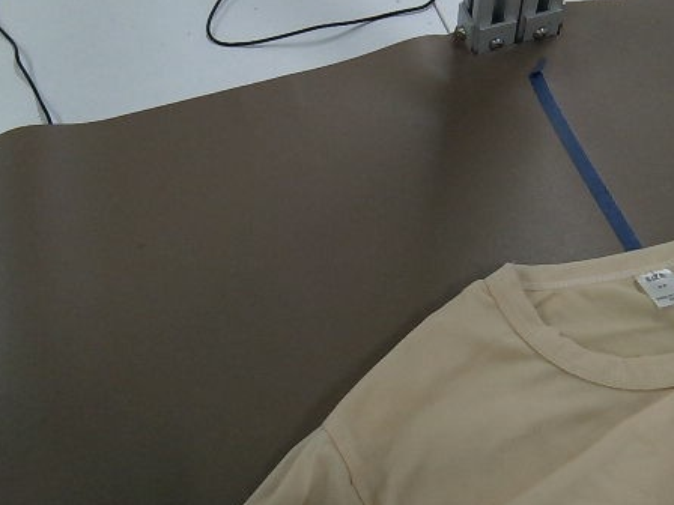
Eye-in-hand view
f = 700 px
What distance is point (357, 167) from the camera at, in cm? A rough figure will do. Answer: ~45 cm
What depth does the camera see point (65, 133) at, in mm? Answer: ~485 mm
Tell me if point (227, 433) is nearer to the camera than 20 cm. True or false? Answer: false
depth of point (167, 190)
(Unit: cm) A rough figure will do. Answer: ~45 cm
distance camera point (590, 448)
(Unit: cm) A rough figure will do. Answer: ~34 cm
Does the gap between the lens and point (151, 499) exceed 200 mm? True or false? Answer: true
